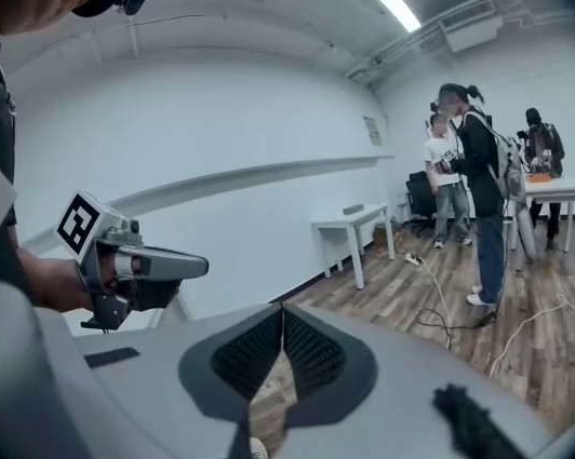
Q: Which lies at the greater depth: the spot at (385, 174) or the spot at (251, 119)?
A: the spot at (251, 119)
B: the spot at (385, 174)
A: B
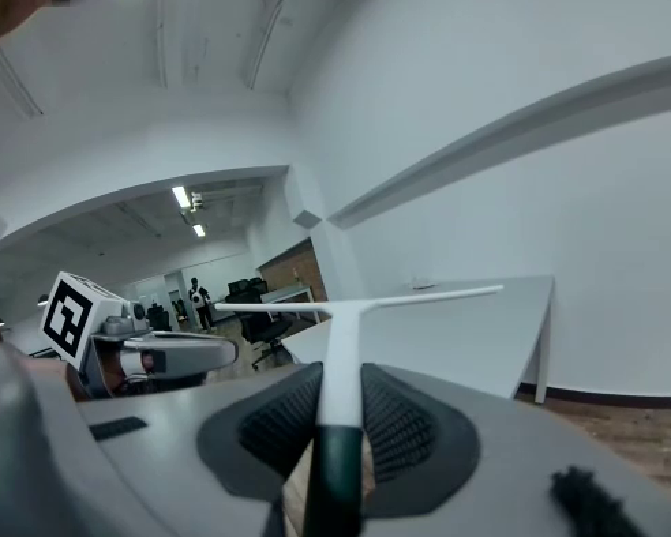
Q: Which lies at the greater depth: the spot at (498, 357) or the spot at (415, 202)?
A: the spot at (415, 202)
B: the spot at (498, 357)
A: A
